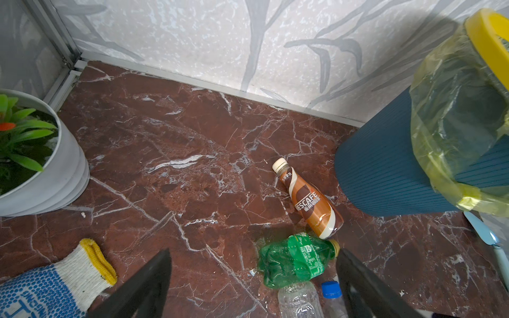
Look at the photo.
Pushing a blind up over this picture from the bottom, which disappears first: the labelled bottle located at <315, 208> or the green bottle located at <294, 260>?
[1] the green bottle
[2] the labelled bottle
1

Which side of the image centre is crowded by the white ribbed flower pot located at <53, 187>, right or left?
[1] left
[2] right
1

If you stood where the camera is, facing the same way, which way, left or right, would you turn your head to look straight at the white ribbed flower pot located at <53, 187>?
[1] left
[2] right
1

